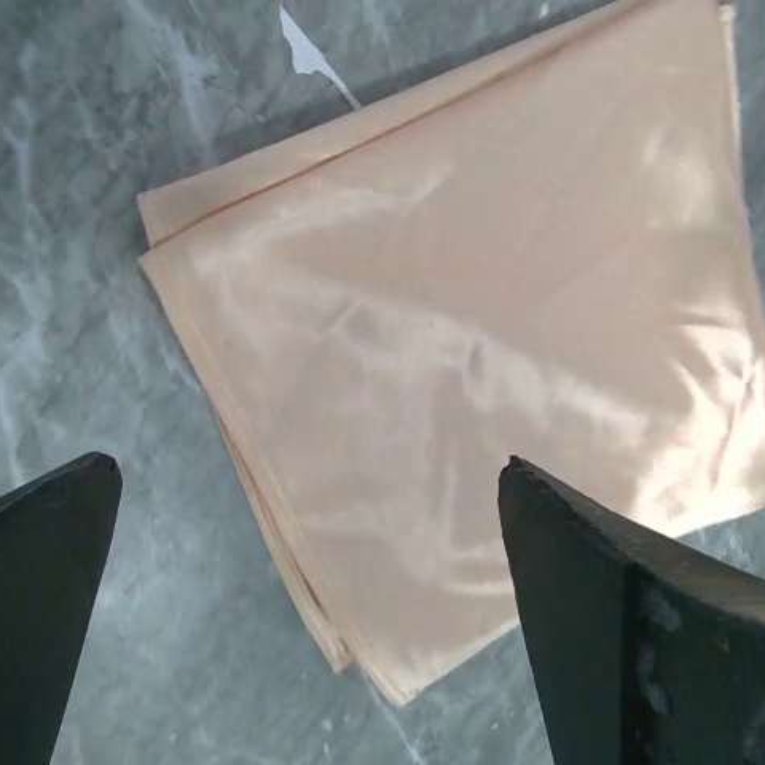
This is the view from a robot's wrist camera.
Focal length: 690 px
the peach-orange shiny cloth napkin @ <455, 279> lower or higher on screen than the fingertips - Higher.
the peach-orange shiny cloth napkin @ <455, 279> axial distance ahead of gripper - 4.9 in.
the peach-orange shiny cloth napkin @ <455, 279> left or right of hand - Right.
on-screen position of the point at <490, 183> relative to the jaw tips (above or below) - Above.
